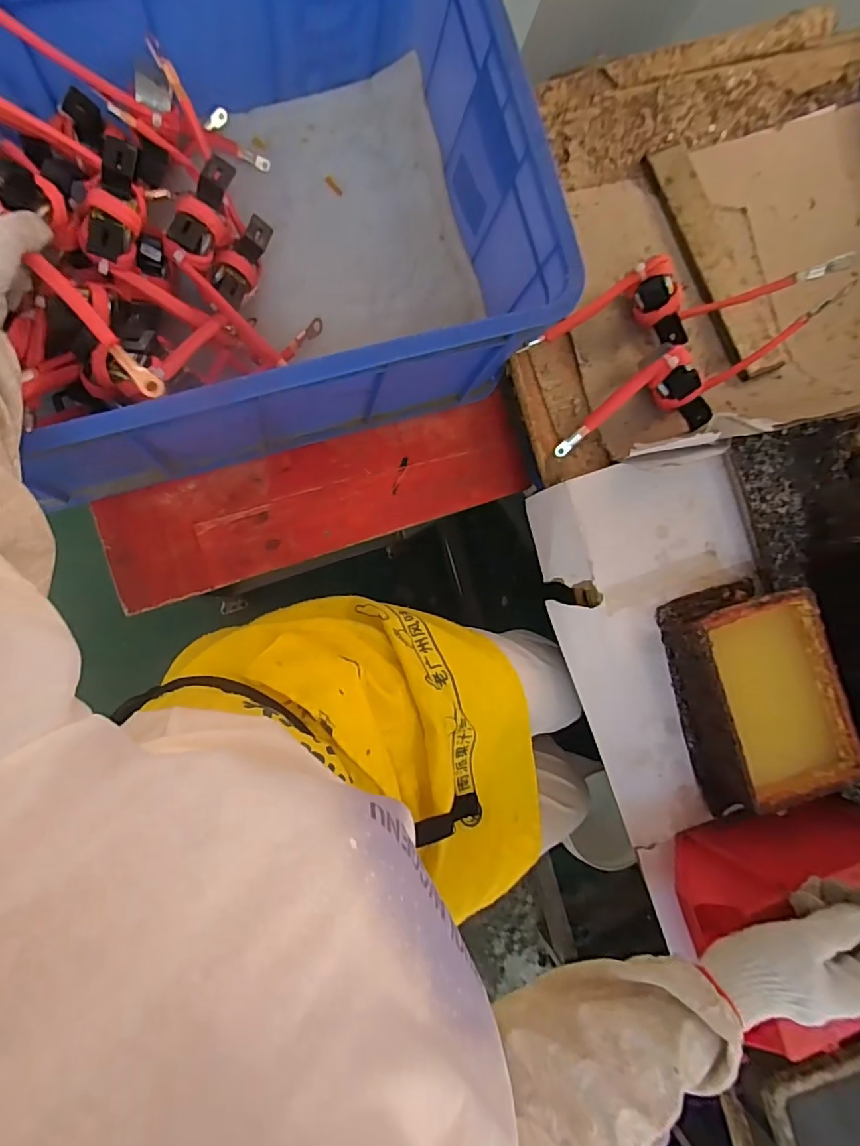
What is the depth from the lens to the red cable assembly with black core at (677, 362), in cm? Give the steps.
Edge pixels: (546, 337), (850, 283)
True span across the line of sight ≈ 34.4 cm
Apparent span = sqrt((850 - 546)^2 + (337 - 283)^2) = 309 px
Focal length ≈ 520 px
Distance from the camera = focal length * true span / apparent span = 520 * 34.4 / 309 = 57.9 cm
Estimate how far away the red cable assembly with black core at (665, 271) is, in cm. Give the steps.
Edge pixels: (554, 325), (850, 266)
True span across the line of sight ≈ 33.3 cm
Apparent span = sqrt((850 - 554)^2 + (325 - 266)^2) = 302 px
Distance from the camera = focal length * true span / apparent span = 520 * 33.3 / 302 = 57.3 cm
